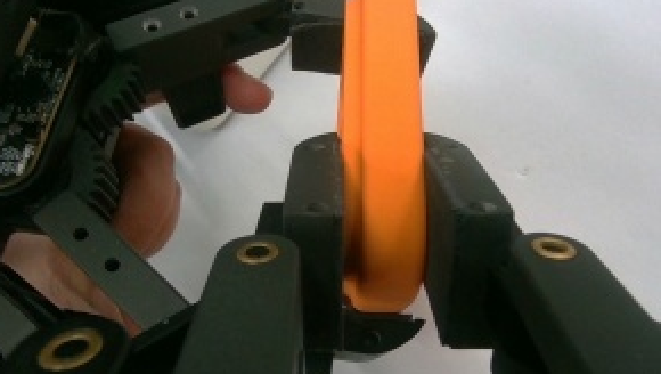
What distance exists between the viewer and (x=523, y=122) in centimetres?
24.7

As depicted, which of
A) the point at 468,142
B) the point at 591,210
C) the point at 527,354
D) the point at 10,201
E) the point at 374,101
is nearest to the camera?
the point at 527,354

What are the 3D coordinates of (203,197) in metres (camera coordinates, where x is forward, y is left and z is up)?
(0.323, 0.082, -0.007)

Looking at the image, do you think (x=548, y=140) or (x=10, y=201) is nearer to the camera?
(x=10, y=201)

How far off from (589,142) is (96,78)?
0.684 feet

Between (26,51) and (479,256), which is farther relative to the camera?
(26,51)

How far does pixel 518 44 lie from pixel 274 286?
0.801 feet

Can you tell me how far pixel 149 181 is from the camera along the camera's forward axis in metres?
0.162

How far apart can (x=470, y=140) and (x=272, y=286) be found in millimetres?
214

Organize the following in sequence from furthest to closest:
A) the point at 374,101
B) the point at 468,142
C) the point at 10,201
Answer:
the point at 468,142 → the point at 10,201 → the point at 374,101

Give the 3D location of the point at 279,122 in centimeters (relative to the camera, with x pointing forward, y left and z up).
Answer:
(31.6, 3.2, 4.1)

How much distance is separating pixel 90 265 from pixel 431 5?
252mm

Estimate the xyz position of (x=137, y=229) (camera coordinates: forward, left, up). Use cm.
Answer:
(16.0, 6.2, -1.4)

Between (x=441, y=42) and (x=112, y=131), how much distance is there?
0.670 feet

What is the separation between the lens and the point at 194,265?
1.014 ft

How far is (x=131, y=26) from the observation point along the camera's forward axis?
132mm

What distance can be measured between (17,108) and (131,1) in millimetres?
46

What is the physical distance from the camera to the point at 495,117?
0.254 m

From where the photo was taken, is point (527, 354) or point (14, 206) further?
point (14, 206)

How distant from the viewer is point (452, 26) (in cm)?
28.3

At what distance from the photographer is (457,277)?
6.8cm

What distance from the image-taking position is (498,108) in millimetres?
255

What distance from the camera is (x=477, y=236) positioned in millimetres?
65
